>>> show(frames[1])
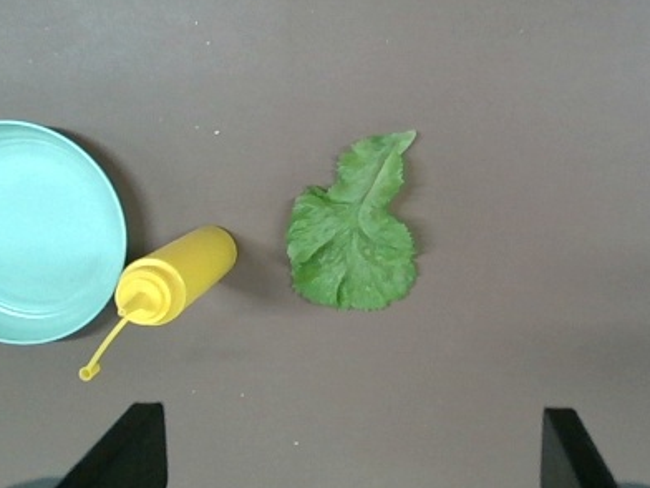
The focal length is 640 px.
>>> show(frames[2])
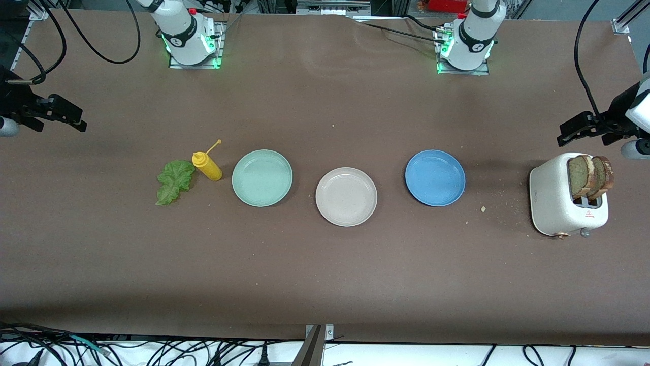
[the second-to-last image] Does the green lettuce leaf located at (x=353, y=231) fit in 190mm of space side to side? yes
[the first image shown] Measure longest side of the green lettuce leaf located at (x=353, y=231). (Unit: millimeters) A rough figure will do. 144mm
